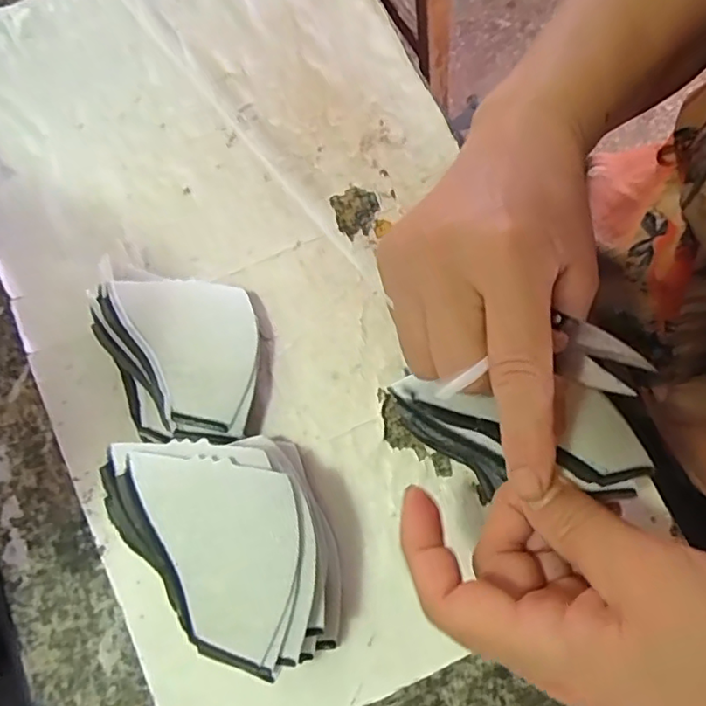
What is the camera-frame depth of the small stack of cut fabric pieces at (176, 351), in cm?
28.7
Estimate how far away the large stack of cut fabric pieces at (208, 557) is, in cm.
25.4
